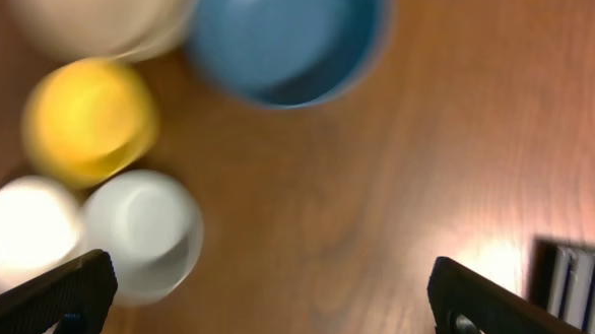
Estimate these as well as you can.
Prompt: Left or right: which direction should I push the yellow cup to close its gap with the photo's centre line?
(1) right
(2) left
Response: (1)

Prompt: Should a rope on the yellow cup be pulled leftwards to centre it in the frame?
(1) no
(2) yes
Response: (1)

